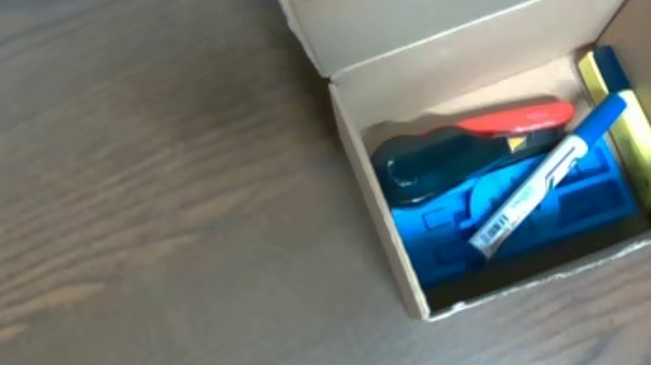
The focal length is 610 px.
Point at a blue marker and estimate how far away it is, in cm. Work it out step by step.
Location: (575, 143)
Edge pixels: (478, 249), (620, 97)
Size in pixels = sqrt((620 - 478)^2 + (249 - 97)^2) = 208 px
Real size ≈ 12.8 cm
Distance = focal length * real size / size in pixels = 610 * 12.8 / 208 = 37.5 cm
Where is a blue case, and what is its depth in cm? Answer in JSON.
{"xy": [588, 201], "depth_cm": 37.1}
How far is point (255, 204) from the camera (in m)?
0.416
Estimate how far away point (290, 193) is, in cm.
41.5
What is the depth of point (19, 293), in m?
0.419
